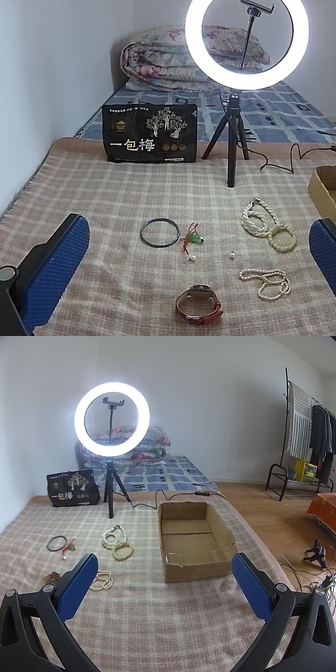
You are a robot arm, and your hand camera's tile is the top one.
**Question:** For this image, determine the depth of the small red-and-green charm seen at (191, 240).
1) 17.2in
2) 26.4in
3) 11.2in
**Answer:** 1

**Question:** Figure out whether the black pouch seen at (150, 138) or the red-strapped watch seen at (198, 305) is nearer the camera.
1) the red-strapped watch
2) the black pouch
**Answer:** 1

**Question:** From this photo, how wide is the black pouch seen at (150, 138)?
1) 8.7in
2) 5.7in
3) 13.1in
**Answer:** 2

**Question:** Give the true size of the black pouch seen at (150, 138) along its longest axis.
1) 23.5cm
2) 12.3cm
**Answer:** 1

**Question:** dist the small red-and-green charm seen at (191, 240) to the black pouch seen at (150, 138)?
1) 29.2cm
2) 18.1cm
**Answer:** 1

